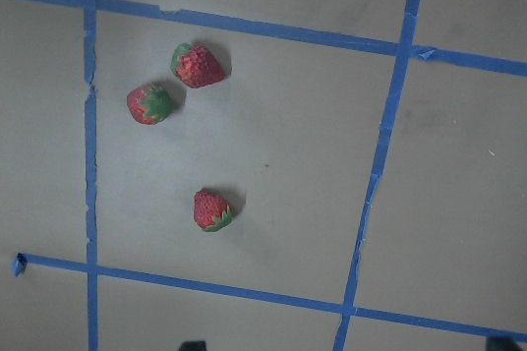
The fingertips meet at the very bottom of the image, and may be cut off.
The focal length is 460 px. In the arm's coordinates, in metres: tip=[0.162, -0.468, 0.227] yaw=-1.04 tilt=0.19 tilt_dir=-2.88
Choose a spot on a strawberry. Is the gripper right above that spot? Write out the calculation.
Strawberry: pixel (195, 65)
Where the gripper would land: (339, 174)
Error right in the picture ≈ -0.104 m
Error up in the picture ≈ 0.093 m
Picture right, in the arm's axes = (cos(yaw), sin(yaw)) = (cos(-1.04), sin(-1.04)) = (0.506, -0.862)
Picture up, in the arm's axes = (-sin(yaw), cos(yaw)) = (0.862, 0.506)
Move = error right * picture right + error up * picture up = -0.104 * (0.506, -0.862) + 0.093 * (0.862, 0.506) = (0.028, 0.137) m
New position = tip + move = (0.162, -0.468) + (0.028, 0.137) = (0.190, -0.331) m
Distance to move = sqrt(0.028^2 + 0.137^2) = 0.140 m
Lined up (within 0.02 m)? 0.140 >= 0.02, so no
